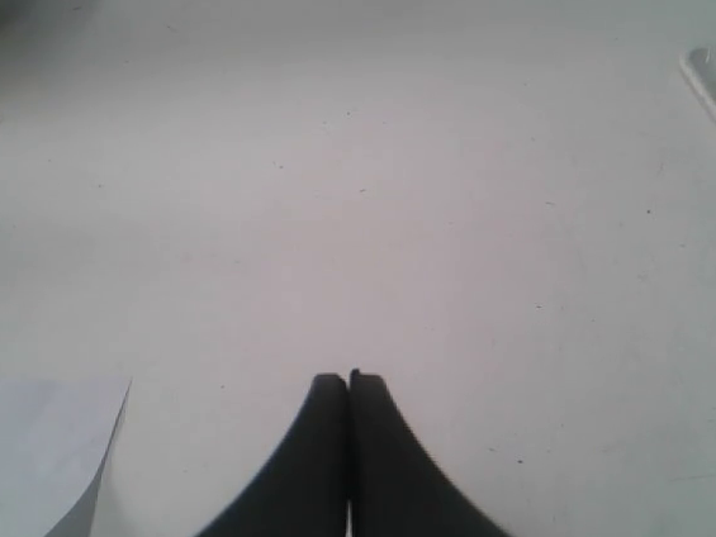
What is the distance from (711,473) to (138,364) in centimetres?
24.2

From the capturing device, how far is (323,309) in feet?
1.008

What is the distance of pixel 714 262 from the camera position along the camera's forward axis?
324 mm

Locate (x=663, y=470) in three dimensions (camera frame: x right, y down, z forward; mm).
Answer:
(117, 78, 248)

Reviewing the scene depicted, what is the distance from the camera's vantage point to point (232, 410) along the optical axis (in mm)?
269

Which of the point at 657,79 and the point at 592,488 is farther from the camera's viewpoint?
the point at 657,79

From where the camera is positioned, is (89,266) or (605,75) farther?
(605,75)

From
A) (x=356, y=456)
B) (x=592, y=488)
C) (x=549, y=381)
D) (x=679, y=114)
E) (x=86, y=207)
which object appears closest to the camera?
(x=356, y=456)

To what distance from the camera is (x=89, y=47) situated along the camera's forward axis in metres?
0.515

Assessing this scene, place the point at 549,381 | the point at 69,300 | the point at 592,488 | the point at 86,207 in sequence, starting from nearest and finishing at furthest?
the point at 592,488
the point at 549,381
the point at 69,300
the point at 86,207

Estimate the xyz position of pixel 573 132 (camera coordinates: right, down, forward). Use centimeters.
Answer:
(14.0, -8.9, 40.9)

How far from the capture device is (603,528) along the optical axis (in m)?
0.233

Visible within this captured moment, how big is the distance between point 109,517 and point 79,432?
42mm

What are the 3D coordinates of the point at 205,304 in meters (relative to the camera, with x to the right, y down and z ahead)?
(-0.076, 0.018, 0.312)

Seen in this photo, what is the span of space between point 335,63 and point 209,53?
0.344ft

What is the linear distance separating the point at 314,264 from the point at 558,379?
0.433ft

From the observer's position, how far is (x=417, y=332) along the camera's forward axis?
0.971 ft

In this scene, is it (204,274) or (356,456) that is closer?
(356,456)

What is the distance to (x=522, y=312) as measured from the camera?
303mm

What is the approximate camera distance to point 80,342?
297 millimetres

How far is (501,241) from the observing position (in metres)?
0.339

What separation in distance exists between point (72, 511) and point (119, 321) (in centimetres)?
9.4

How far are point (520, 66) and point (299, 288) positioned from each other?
269mm
